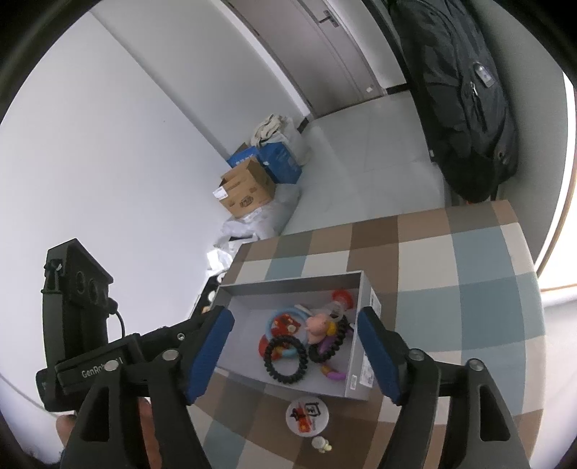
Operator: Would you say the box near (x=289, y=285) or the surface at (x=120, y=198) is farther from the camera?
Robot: The surface at (x=120, y=198) lies farther out.
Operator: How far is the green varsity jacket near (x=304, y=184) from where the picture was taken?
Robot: There isn't a green varsity jacket in this view.
